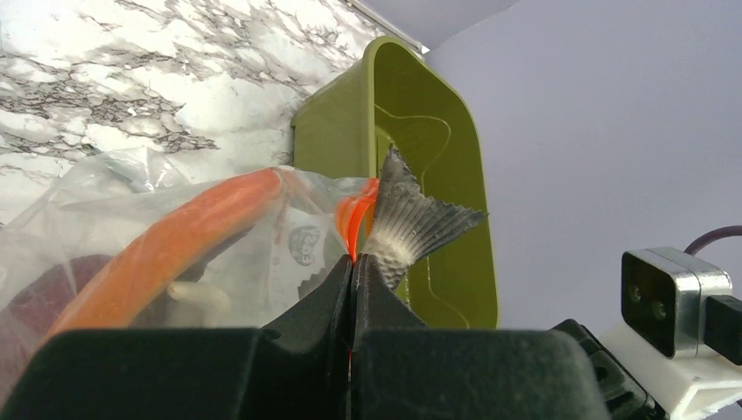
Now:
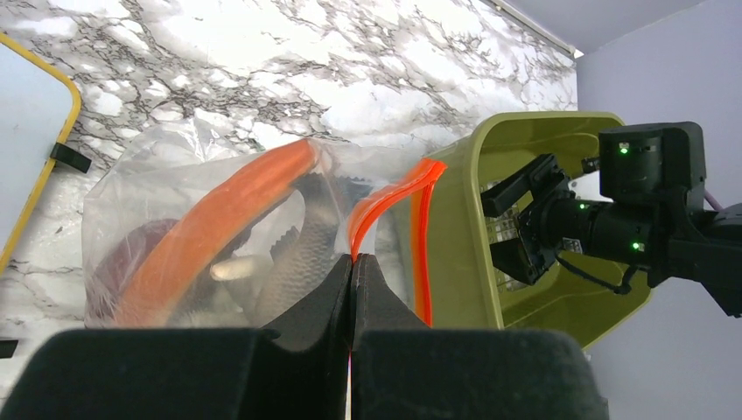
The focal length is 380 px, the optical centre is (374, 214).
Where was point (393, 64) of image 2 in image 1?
[251, 57]
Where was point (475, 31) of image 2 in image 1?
[331, 26]
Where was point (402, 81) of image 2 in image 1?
[263, 75]
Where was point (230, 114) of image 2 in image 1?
[50, 115]
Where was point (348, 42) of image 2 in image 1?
[196, 32]
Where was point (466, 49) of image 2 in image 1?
[325, 43]
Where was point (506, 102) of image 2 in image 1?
hidden
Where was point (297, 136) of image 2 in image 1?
[150, 138]
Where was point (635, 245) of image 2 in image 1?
moved
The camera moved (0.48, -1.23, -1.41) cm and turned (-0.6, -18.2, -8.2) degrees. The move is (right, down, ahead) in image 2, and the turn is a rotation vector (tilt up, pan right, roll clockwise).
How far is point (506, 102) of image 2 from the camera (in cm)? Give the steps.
Same point in image 1: hidden, so can't triangulate
Estimated depth ≈ 67.1 cm
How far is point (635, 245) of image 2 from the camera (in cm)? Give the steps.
Same point in image 1: it moved, so can't triangulate
Estimated depth ≈ 33.0 cm
